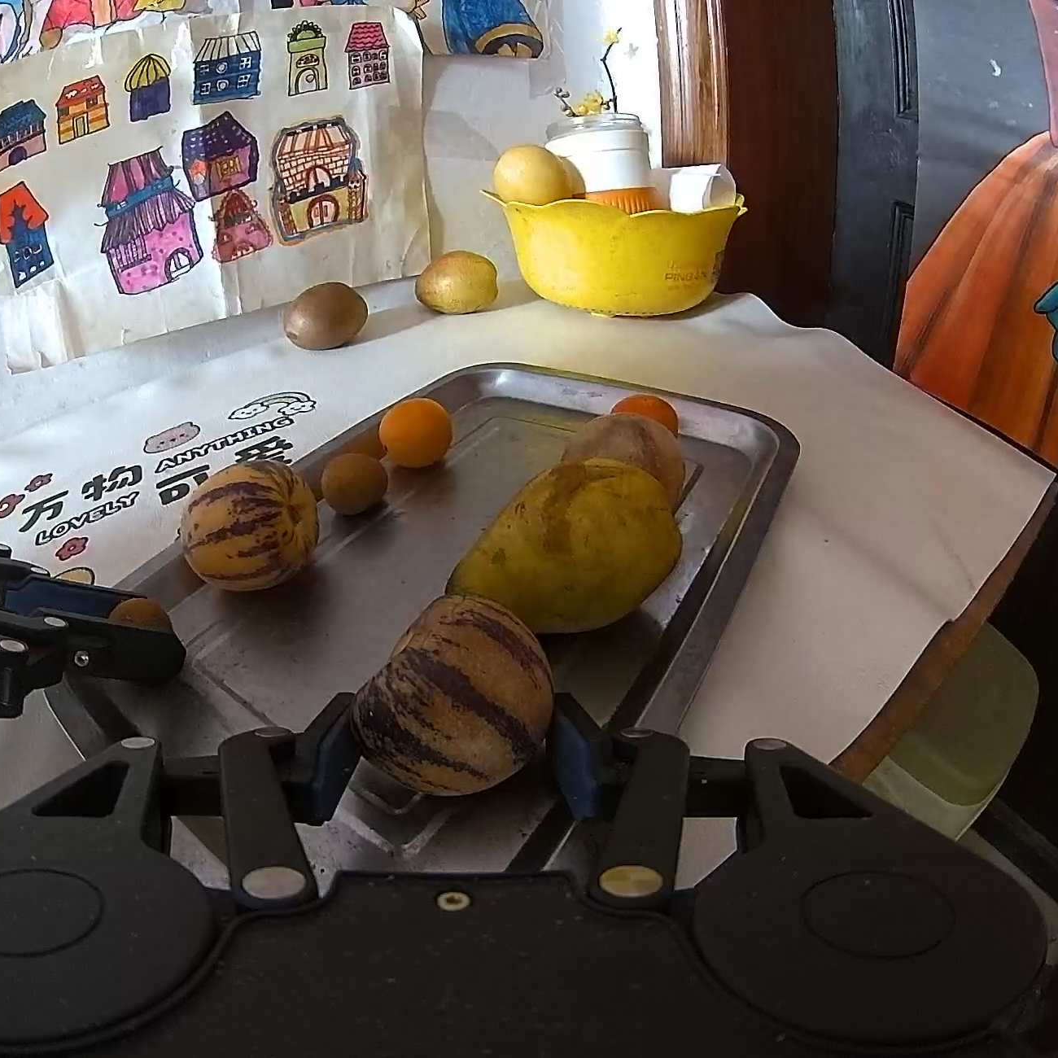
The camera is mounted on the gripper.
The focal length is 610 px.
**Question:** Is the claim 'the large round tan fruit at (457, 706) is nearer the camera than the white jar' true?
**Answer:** yes

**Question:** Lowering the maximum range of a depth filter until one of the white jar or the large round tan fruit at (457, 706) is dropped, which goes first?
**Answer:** the white jar

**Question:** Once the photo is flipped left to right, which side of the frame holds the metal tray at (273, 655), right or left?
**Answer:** right

